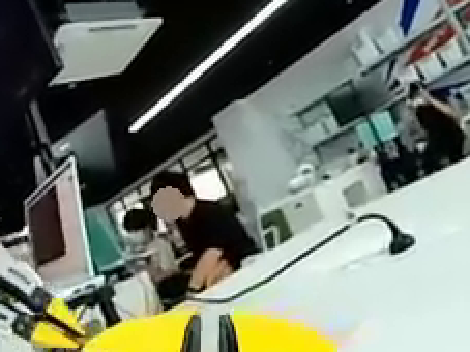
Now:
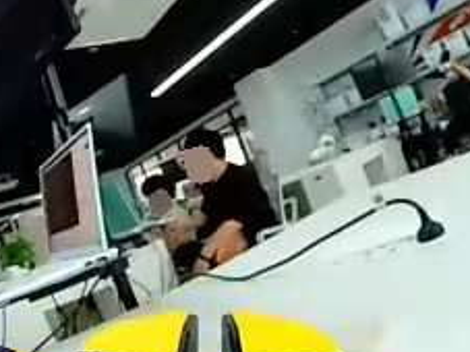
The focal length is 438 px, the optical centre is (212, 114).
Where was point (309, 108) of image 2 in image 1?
[287, 137]
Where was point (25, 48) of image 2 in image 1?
[9, 85]
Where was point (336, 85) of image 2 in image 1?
[313, 114]
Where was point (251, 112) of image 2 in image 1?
[230, 144]
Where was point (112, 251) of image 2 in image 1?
[100, 279]
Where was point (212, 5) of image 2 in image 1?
[187, 38]
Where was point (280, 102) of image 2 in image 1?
[259, 132]
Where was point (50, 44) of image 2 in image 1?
[33, 81]
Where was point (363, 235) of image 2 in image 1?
[338, 251]
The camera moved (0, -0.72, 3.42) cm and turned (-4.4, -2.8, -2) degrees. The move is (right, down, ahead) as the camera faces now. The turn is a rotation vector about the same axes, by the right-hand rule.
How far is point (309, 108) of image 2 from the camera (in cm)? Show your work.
Match in image 1: (287, 137)
Lens distortion: small
With the camera's turn undone = (287, 137) rotated by (4.4, 2.8, 2) degrees = (309, 106)
Disparity in y = 106 − 108 = -2 px, too small to triangulate
Estimated depth ≈ 567.8 cm
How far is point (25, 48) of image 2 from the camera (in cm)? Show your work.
Match in image 1: (9, 85)
Lens distortion: too large to triangulate
Estimated depth ≈ 81.3 cm
